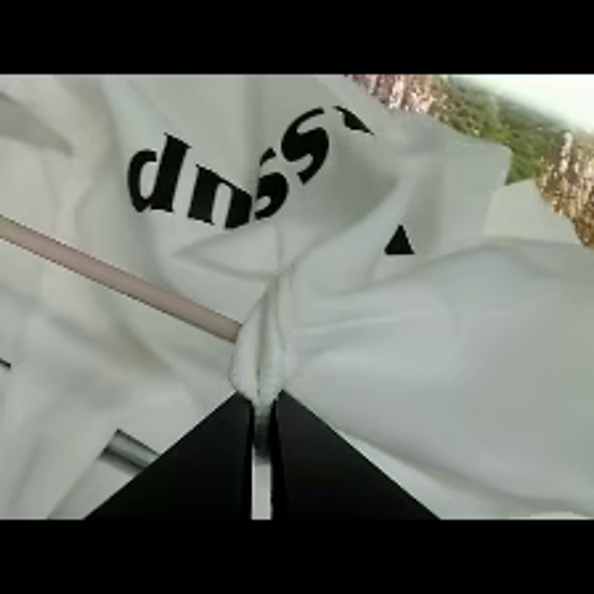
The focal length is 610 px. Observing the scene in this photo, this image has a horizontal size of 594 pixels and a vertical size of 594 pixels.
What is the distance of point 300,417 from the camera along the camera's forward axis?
17.8cm

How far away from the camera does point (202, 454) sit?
14.3 cm

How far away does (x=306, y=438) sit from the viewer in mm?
163

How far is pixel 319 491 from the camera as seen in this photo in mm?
138

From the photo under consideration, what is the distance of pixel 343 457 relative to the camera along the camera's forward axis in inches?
5.99

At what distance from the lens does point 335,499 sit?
5.26 inches

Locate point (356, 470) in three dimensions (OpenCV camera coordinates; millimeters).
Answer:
(24, 34, 146)

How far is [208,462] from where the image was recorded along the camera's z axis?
0.457 ft

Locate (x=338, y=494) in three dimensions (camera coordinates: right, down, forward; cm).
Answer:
(1.8, 3.7, 13.5)

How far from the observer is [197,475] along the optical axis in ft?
0.436

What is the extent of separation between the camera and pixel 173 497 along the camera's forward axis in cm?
12.7
